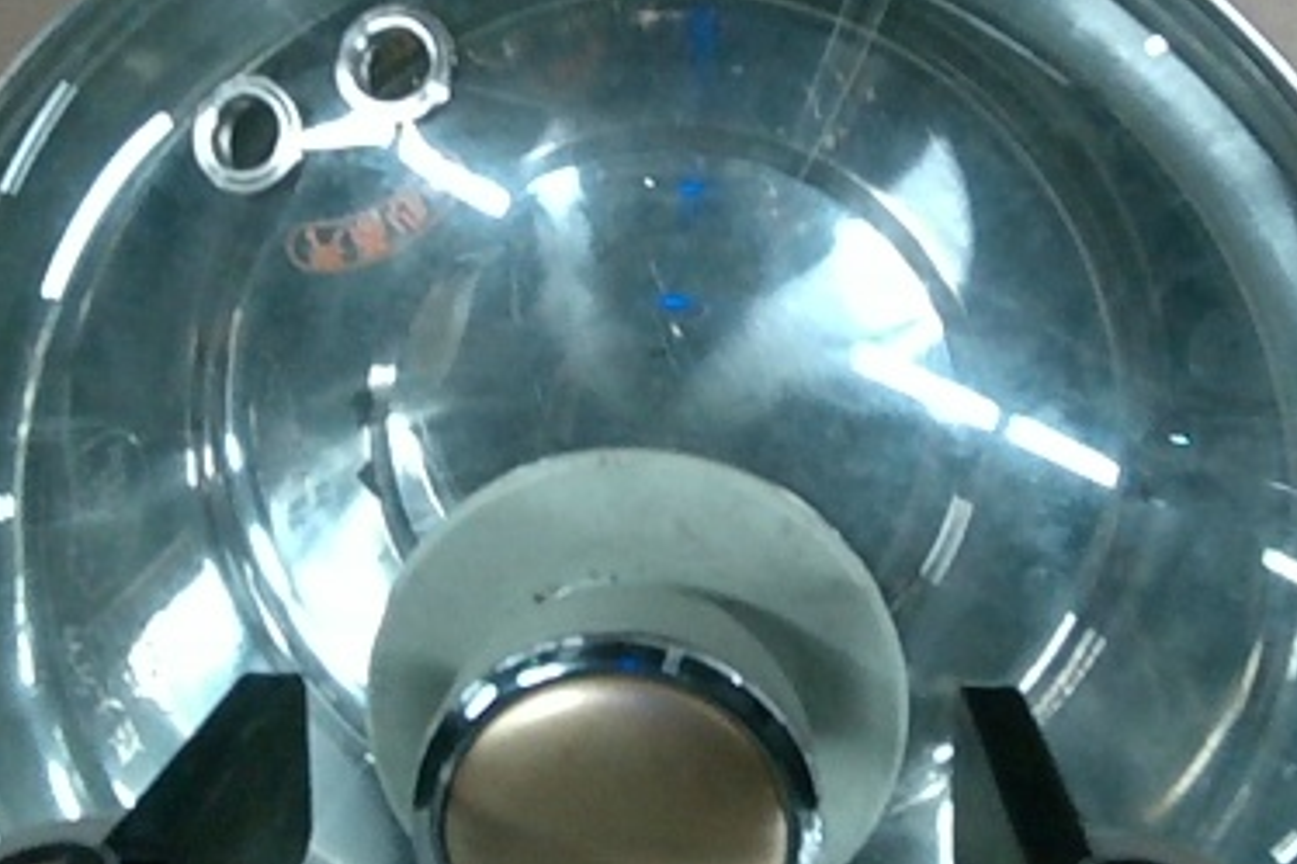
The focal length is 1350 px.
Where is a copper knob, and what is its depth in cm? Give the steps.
Pixel: (625, 824)
Edge pixels: (441, 807), (795, 851)
Size in pixels = sqrt((795 - 441)**2 + (851 - 807)**2) = 357 px
Actual size ~ 3.8 cm
Distance from the camera = focal length * actual size / size in pixels = 1350 * 3.8 / 357 = 14.4 cm
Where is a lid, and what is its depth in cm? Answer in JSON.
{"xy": [705, 220], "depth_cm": 24.3}
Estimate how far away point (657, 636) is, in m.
0.151
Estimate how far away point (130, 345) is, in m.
0.211
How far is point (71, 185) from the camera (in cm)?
19.4
